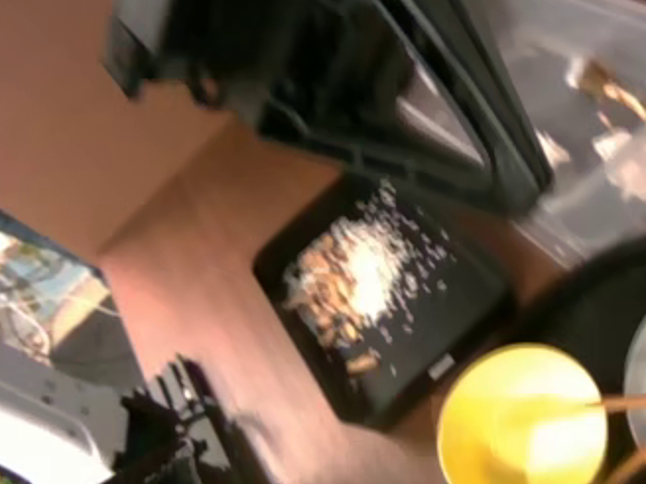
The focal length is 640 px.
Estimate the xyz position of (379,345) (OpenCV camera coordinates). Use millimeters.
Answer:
(54, 96, 590)

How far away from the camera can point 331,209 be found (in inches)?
28.22

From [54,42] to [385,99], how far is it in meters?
0.794

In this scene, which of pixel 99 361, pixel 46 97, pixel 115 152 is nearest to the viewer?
pixel 46 97

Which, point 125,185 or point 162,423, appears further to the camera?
point 125,185

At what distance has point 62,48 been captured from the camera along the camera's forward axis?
2.853ft

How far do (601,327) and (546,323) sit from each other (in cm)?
4.5

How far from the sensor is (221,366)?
71.1 centimetres

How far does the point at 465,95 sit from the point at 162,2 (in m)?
0.070

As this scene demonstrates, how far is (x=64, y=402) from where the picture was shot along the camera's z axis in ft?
1.468

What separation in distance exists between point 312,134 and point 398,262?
0.469 metres

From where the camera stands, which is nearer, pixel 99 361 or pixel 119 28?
pixel 119 28

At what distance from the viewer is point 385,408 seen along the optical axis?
51.1 centimetres

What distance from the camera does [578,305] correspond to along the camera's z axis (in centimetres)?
49.0

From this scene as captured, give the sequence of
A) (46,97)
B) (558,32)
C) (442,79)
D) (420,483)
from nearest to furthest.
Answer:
1. (442,79)
2. (420,483)
3. (558,32)
4. (46,97)

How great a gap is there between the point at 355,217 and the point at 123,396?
1.020 ft

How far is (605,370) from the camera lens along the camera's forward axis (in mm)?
449

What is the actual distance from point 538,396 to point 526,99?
0.333 m

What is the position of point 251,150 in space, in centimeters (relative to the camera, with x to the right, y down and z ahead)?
(-9.7, -12.9, 92.8)

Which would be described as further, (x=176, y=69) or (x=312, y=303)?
(x=312, y=303)

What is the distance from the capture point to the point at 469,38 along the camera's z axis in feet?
0.489

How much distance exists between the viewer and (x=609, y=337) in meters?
0.460

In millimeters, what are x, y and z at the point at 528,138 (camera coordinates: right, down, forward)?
(49, -24, 145)
